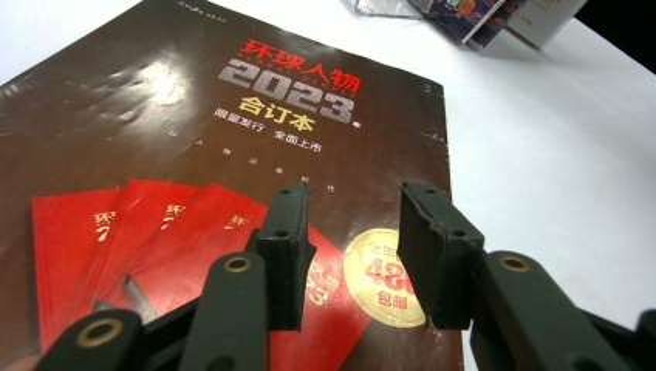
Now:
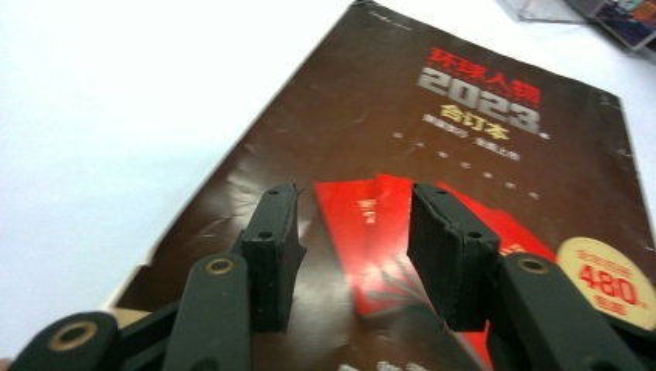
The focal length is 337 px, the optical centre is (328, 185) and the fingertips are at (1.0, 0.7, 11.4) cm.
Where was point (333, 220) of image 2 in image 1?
[46, 241]
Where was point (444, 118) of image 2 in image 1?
[242, 112]
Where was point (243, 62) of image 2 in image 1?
out of view
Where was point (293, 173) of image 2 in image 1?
out of view
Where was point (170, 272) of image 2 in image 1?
out of view
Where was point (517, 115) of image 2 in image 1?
[330, 104]
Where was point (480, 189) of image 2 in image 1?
[265, 186]
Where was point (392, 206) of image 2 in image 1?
[138, 217]
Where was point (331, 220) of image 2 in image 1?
[43, 242]
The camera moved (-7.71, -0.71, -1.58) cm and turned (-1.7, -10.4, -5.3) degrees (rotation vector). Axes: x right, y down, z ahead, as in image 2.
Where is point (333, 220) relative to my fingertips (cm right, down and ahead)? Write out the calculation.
Match in image 1: (46, 241)
Lens distortion: small
Without the rotation = (46, 241) rotated by (1.7, 10.4, 5.3) degrees = (135, 204)
Shift in x = 135 - 333 = -198 px
Pixels from centre = 135 - 328 = -193 px
Depth = (focal length × move right - pixels from centre × move ahead) / shift = (337 × (-7.71) - (-193) × (-1.58)) / (-198) = (-2598.27 - 304.94) / (-198) = -2903.21 / (-198) = 14.7 cm
Right of the camera = (x - centre x) × depth / focal length = (333 - 328) × 14.7 / 337 = 0.2 cm
Down from the camera = (y - centre y) × depth / focal length = (220 - 185) × 14.7 / 337 = 1.5 cm
Offset = (right, down, depth) - fingertips = (0.2, 1.5, 14.7) - (1.0, 0.7, 11.4) = (-0.8, 0.8, 3.3) cm
If I closed now, would that point be between the fingertips? no
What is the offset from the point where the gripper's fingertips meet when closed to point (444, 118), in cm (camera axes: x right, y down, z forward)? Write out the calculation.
Match in image 1: (242, 112)
Lens distortion: small
Without the rotation = (242, 112) rotated by (1.7, 10.4, 5.3) degrees = (312, 99)
Shift in x = 312 - 444 = -132 px
Pixels from centre = 312 - 328 = -16 px
Depth = (focal length × move right - pixels from centre × move ahead) / shift = (337 × (-7.71) - (-16) × (-1.58)) / (-132) = (-2598.27 - 25.28) / (-132) = -2623.55 / (-132) = 19.9 cm
Right of the camera = (x - centre x) × depth / focal length = (444 - 328) × 19.9 / 337 = 6.8 cm
Down from the camera = (y - centre y) × depth / focal length = (118 - 185) × 19.9 / 337 = -4.0 cm
Offset = (right, down, depth) - fingertips = (6.8, -4.0, 19.9) - (1.0, 0.7, 11.4) = (5.8, -4.7, 8.5) cm
If I closed now, would that point be between the fingertips? no
